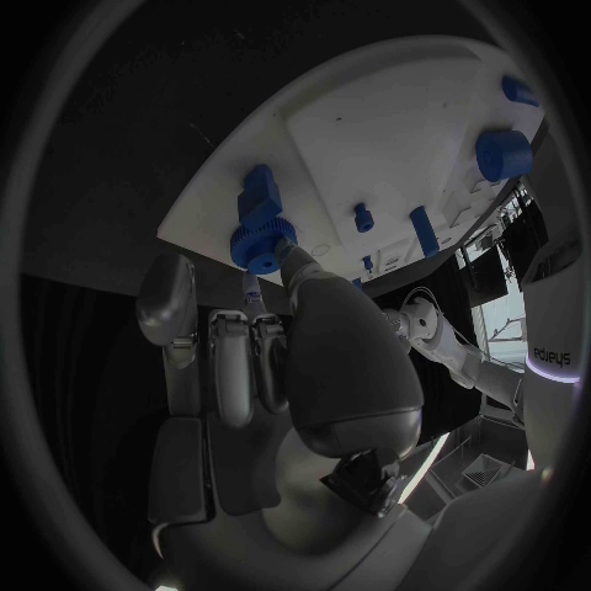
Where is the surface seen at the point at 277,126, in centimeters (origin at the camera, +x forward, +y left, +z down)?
(6.5, 0.7, -6.6)

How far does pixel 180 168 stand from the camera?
0.073 metres

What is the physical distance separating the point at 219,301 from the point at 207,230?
17.4 centimetres

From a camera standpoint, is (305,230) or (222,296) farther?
(222,296)

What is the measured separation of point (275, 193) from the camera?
7.9 centimetres

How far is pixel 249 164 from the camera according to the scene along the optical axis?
0.080 m

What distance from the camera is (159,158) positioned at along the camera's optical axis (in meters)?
0.062

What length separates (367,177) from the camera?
0.283 feet

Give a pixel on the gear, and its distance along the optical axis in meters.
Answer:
(257,241), 0.131 meters

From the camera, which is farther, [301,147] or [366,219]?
[366,219]

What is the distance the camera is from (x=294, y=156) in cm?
8.2

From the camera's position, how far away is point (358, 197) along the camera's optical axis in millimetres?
102

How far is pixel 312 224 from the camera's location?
144 mm

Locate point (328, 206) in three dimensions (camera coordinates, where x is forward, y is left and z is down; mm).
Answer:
(105, -25, -48)

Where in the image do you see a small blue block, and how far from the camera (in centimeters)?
(260, 187), 7.7 centimeters

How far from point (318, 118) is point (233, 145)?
0.043 m

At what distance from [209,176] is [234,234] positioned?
0.171 feet

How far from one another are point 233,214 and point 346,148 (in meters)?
0.083

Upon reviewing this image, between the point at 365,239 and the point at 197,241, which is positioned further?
the point at 365,239
